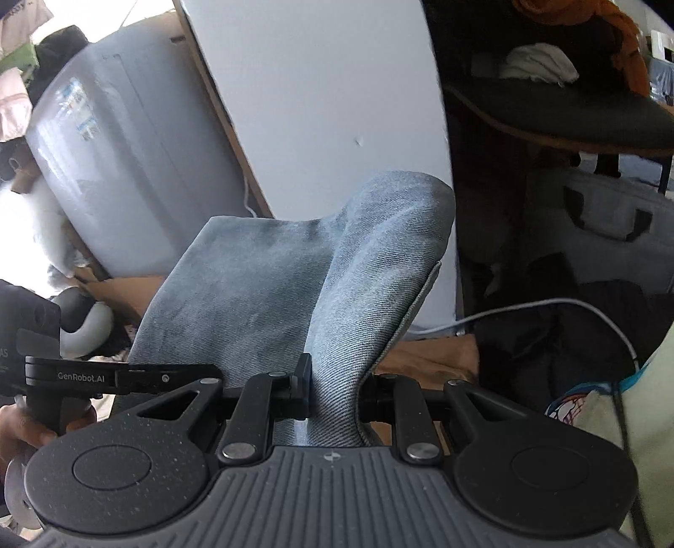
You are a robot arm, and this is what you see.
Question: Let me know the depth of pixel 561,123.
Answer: Around 0.298 m.

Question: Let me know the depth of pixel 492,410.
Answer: Around 0.075 m.

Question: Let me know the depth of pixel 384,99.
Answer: Around 0.274 m.

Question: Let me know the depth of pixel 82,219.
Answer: Around 0.651 m.

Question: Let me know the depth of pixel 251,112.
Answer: Around 0.313 m.

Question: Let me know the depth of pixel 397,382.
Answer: Around 0.095 m.

